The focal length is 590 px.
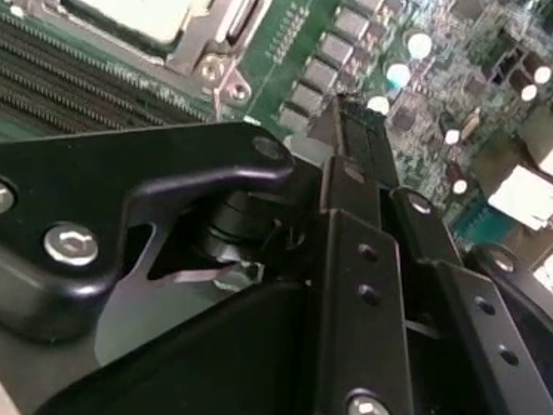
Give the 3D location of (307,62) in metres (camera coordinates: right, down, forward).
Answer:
(0.011, -0.051, 0.205)

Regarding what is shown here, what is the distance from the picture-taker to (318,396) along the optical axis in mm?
67

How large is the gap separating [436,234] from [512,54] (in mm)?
99

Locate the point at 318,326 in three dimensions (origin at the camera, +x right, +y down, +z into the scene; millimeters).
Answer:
(5, 15, 78)

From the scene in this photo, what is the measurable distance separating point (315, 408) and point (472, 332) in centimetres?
3.3

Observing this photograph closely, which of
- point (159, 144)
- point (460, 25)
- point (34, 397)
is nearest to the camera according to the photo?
point (34, 397)

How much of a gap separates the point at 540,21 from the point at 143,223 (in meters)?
0.159

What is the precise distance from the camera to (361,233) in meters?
0.099

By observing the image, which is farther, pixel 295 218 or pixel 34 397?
pixel 295 218

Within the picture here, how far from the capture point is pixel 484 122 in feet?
0.695

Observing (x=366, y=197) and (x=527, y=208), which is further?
(x=527, y=208)

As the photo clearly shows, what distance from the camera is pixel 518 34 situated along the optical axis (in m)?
0.193

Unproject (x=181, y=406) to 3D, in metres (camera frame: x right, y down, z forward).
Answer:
(-0.010, 0.022, 0.066)

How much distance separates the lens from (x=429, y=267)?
103mm

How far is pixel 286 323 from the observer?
3.31 inches

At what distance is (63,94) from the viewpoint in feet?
0.716

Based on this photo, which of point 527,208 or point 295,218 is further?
point 527,208

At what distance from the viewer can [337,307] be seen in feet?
0.263

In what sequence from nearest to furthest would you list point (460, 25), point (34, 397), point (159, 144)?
1. point (34, 397)
2. point (159, 144)
3. point (460, 25)

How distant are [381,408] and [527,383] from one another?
0.026m

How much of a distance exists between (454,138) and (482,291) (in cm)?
11.5

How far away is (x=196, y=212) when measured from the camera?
112 mm

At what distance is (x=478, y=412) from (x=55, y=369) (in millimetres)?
53
